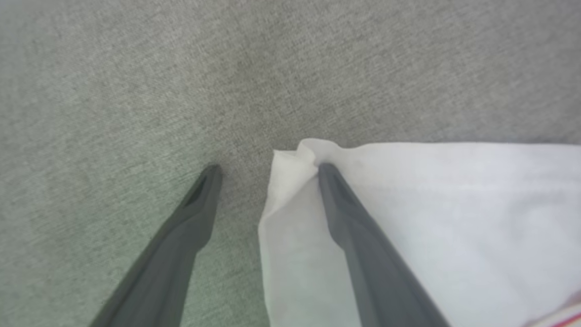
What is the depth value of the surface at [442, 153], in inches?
The depth is 3.4 in.
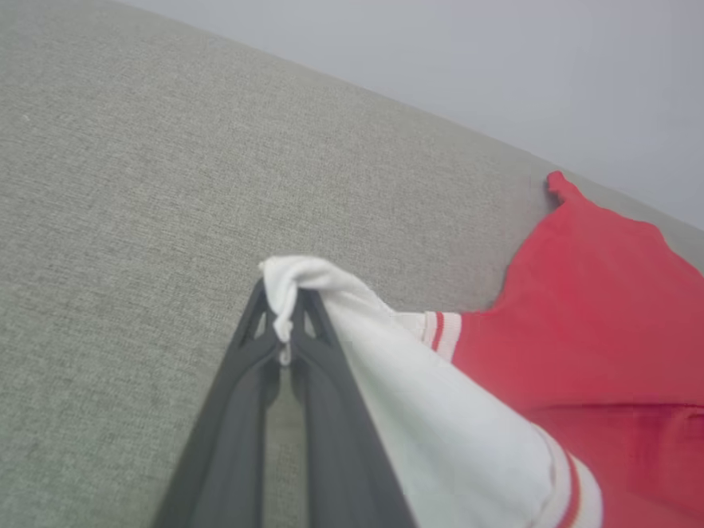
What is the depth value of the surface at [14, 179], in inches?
The depth is 6.5 in.
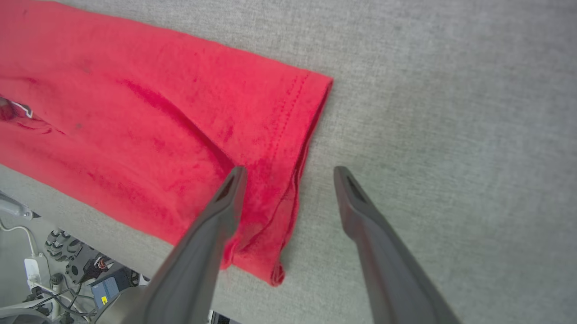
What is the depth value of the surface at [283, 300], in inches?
The depth is 5.9 in.
